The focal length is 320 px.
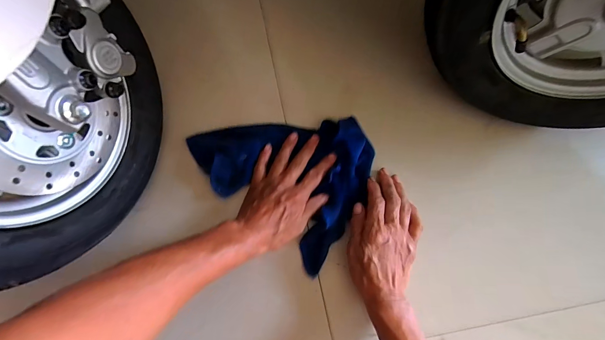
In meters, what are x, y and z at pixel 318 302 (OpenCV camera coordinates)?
(0.021, 0.172, 0.410)

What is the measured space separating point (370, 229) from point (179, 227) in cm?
26.2

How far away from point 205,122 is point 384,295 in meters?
0.335

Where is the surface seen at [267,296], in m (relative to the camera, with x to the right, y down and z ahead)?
(-0.047, 0.167, 0.415)

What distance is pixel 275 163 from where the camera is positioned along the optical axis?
16.73 inches

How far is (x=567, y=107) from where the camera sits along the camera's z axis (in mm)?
388

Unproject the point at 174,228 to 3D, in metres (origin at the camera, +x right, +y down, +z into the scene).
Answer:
(-0.180, 0.082, 0.438)

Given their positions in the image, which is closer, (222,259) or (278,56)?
(222,259)

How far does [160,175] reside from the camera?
1.463 feet

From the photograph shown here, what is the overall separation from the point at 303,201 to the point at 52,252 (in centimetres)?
27.1

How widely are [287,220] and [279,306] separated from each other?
0.411ft

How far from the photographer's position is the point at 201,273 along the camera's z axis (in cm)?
29.5

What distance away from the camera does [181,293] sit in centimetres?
27.5

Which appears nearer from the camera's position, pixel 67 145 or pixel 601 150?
pixel 67 145

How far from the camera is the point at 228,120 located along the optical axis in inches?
18.43

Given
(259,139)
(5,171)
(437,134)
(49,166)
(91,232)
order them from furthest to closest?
(437,134) → (259,139) → (91,232) → (49,166) → (5,171)

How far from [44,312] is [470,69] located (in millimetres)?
446

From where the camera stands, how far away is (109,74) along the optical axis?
302 millimetres

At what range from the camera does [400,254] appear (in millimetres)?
384

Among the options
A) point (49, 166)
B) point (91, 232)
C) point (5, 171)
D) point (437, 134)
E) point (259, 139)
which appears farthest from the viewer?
point (437, 134)

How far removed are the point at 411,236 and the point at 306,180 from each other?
15.0cm

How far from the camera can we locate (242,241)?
34.3 centimetres
